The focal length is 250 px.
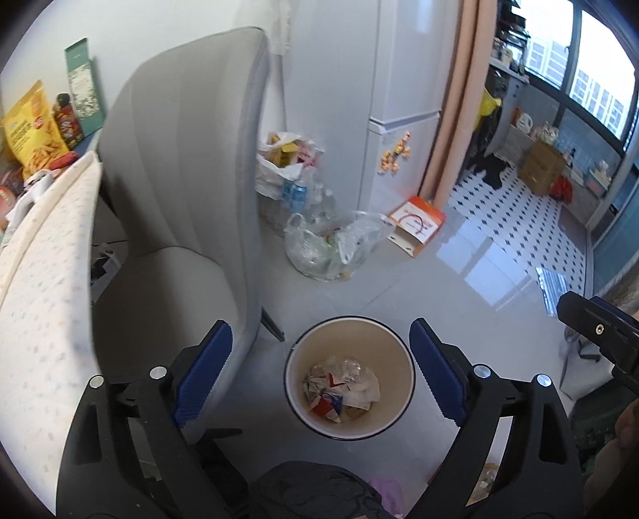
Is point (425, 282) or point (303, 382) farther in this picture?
point (425, 282)

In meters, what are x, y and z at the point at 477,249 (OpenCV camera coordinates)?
(0.849, -0.035, 1.129)

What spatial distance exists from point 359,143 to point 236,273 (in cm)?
64.7

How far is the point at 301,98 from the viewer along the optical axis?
84.9cm

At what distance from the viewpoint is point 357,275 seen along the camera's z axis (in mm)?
1025

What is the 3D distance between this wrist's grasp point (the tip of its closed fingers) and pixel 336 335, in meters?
0.410

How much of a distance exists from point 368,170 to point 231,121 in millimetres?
669

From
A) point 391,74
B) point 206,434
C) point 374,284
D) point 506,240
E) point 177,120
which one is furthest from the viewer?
point 506,240

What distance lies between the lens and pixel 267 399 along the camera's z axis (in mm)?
718

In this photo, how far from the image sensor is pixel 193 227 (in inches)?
19.33

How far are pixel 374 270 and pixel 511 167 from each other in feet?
6.738

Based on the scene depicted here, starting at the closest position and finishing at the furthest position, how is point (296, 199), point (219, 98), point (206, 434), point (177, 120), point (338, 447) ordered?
point (219, 98)
point (177, 120)
point (206, 434)
point (338, 447)
point (296, 199)

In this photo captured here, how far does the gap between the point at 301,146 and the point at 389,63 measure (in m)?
0.552

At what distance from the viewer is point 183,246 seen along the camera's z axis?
1.788 ft

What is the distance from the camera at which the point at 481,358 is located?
789 millimetres

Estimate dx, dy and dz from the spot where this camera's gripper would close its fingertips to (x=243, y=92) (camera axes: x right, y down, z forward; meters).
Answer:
(-0.085, -0.219, 0.092)

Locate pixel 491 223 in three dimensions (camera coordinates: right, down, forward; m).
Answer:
(1.078, -0.204, 1.257)

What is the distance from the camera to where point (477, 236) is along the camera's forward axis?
118.3 centimetres

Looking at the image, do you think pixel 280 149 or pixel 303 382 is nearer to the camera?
pixel 303 382

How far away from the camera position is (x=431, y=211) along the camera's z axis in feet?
3.668

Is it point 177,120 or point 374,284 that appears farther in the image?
point 374,284

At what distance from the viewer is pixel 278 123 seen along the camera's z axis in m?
1.020

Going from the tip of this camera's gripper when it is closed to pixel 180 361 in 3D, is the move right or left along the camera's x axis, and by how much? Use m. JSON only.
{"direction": "left", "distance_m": 0.052}

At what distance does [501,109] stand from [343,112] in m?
1.350

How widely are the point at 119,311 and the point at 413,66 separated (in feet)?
3.471

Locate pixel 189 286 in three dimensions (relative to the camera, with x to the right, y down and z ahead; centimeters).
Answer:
(-28.3, 6.6, 48.1)

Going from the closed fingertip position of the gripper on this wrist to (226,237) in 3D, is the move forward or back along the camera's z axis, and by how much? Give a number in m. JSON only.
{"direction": "forward", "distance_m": 0.184}
